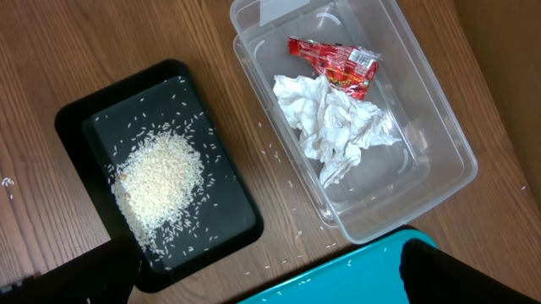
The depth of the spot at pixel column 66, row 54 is 38.7 cm.
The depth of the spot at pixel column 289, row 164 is 41.3 cm.
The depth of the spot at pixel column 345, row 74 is 38.2 cm.
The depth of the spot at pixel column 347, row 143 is 39.2 cm.
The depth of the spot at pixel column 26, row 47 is 38.3 cm.
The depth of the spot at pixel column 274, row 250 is 40.8 cm.
